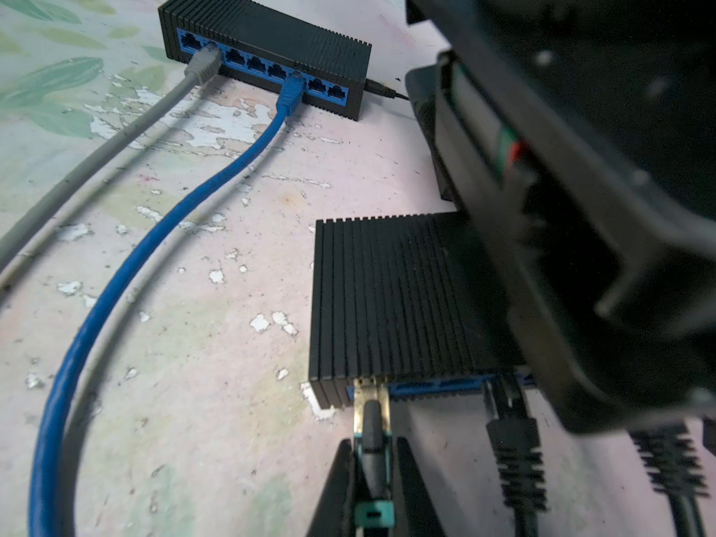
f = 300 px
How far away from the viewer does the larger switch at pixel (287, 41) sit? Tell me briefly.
23.1 cm from the camera.

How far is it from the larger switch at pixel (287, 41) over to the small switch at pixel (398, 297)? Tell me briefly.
Close to 21.6 cm.

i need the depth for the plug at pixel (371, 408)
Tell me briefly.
Depth: 8.9 cm.

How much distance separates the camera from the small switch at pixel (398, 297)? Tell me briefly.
About 10.7 cm.

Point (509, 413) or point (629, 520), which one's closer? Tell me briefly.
Point (509, 413), it seems.

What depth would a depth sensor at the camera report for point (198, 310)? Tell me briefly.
Depth: 13.6 cm.

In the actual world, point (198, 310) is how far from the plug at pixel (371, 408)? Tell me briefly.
roughly 9.0 cm

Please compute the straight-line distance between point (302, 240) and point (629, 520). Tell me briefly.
approx 20.3 cm

